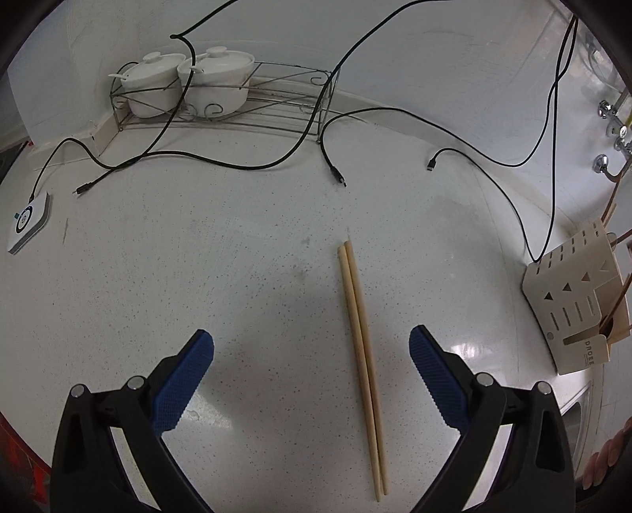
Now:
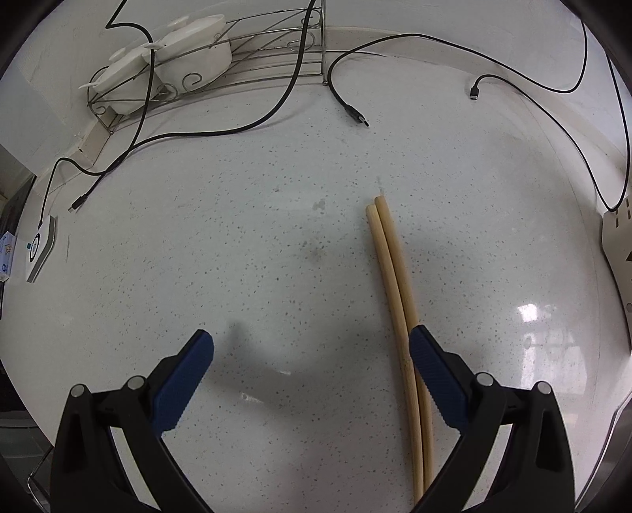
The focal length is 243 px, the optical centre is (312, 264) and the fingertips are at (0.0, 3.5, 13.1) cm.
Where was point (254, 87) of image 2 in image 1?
[260, 131]
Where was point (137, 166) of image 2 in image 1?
[151, 173]
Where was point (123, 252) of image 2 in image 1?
[134, 248]
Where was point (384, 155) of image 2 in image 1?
[353, 210]
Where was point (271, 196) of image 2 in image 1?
[271, 228]
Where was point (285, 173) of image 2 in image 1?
[283, 213]
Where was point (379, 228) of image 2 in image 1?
[346, 262]
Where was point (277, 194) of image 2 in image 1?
[276, 227]
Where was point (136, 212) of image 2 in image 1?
[148, 215]
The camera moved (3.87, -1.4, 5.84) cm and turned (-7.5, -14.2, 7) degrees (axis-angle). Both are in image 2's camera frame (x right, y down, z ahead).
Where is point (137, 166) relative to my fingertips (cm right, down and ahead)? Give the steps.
Same point in image 1: (151, 173)
Lens distortion: too large to triangulate
Depth ≈ 18.6 cm
Right of the camera ≈ -18.0 cm
Down from the camera ≈ -10.1 cm
From the fingertips = (right, down, depth) - fingertips = (-18.0, -10.1, 18.6) - (0.0, 3.5, 13.1) = (-18.0, -13.6, 5.5) cm
Between the fingers? no
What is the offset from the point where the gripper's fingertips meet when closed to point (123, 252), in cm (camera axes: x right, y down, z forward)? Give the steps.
Same point in image 1: (134, 248)
Lens distortion: too large to triangulate
Depth ≈ 15.7 cm
Right of the camera ≈ -15.8 cm
Down from the camera ≈ -1.0 cm
From the fingertips = (right, down, depth) - fingertips = (-15.8, -1.0, 15.7) - (0.0, 3.5, 13.1) = (-15.8, -4.5, 2.6) cm
Between the fingers? no
